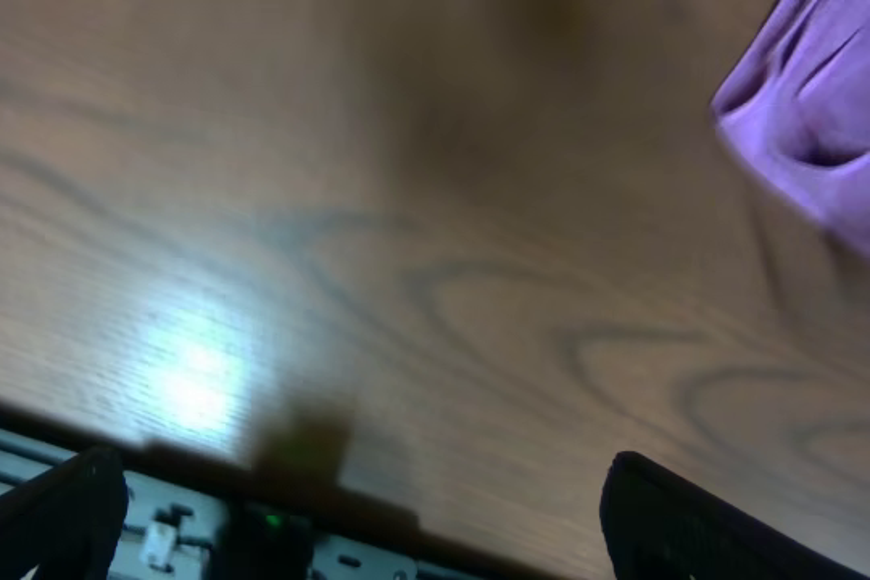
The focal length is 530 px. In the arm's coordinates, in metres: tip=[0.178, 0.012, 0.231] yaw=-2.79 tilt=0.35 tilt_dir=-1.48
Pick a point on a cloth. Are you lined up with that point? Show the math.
Cloth: pixel (793, 97)
Spot straight below the gripper: (321, 298)
Error right in the image: about 0.293 m
Error up in the image: about 0.128 m
Image right, in the arm's axes = (cos(yaw), sin(yaw)) = (cos(-2.79), sin(-2.79)) = (-0.939, -0.344)
Image up, in the arm's axes = (-sin(yaw), cos(yaw)) = (0.344, -0.939)
Move = error right * image right + error up * image up = 0.293 * (-0.939, -0.344) + 0.128 * (0.344, -0.939) = (-0.231, -0.221) m
Goal = tip + move = (0.178, 0.012) + (-0.231, -0.221) = (-0.053, -0.209) m
Length of the move = sqrt((-0.231)^2 + (-0.221)^2) = 0.320 m
Lined up (within 0.02 m)? 0.320 >= 0.02, so no
